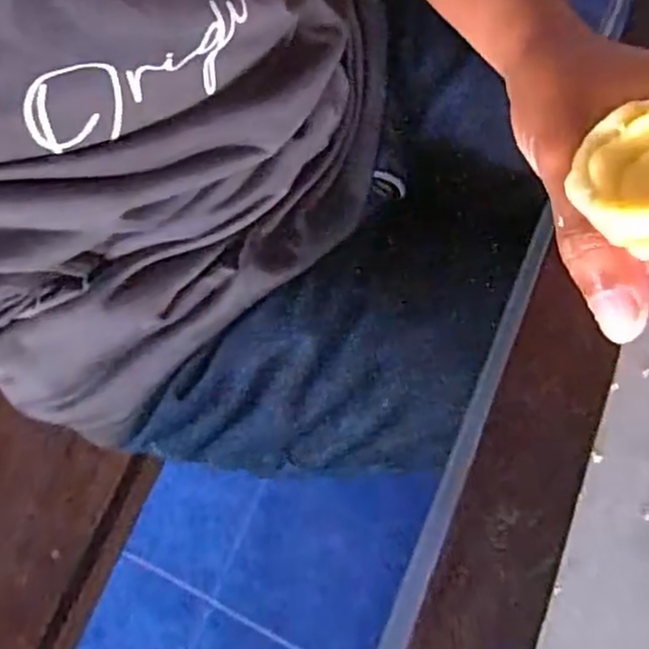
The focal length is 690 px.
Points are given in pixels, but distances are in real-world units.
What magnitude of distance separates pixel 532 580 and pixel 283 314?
6.41 inches

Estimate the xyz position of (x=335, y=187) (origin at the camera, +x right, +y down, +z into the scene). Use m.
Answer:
(0.007, -0.077, 0.366)

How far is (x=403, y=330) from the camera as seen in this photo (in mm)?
360

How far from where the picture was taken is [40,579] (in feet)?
1.680

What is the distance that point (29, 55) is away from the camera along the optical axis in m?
0.214

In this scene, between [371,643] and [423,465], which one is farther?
[371,643]

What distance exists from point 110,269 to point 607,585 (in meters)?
0.246

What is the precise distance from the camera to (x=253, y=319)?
35.5cm

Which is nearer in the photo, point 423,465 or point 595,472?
point 595,472

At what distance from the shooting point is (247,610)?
944 millimetres

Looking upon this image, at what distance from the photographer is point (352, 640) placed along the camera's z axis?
918 mm

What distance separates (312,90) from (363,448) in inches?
7.24

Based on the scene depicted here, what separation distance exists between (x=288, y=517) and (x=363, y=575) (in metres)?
0.115

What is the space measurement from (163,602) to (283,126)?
29.93 inches

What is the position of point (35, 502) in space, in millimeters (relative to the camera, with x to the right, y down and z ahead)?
(-190, 105, 523)

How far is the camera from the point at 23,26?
7.86 inches

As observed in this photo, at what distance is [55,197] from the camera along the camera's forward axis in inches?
11.12

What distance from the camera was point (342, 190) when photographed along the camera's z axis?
0.366m

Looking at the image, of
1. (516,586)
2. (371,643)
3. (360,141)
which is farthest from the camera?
(371,643)

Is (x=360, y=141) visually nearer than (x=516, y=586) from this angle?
No

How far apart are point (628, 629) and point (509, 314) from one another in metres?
0.148

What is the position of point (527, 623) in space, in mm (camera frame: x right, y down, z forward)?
(63, 84, 238)

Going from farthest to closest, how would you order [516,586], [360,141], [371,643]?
[371,643] > [360,141] > [516,586]
